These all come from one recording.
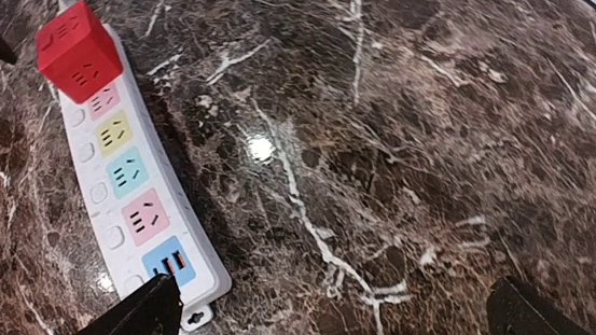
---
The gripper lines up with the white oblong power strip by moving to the left.
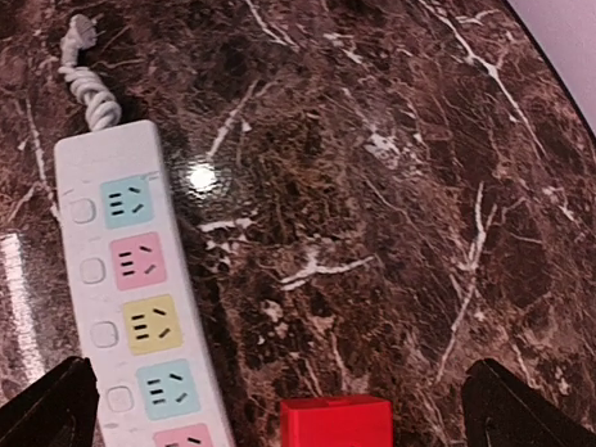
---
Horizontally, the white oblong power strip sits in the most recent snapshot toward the left.
